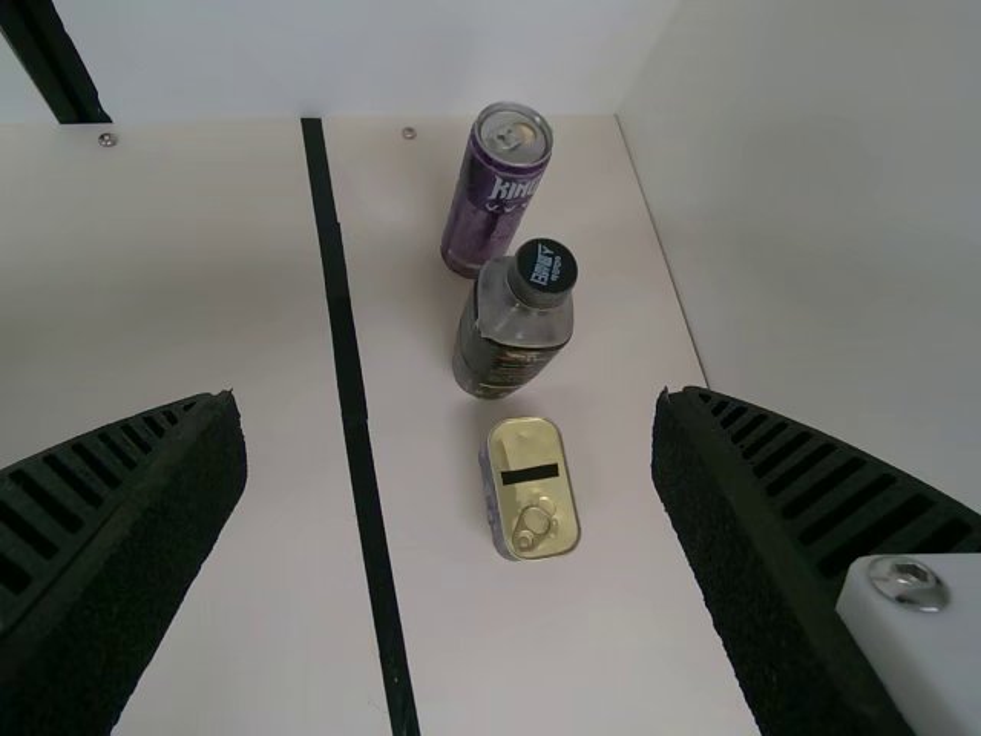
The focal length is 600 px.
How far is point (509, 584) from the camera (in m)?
0.446
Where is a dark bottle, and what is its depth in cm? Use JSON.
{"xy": [512, 339], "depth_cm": 38.4}
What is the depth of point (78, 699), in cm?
6.5
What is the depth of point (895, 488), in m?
0.074
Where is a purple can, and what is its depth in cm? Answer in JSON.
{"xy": [494, 193], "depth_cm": 41.9}
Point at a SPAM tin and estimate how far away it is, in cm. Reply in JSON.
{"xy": [529, 486], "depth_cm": 42.9}
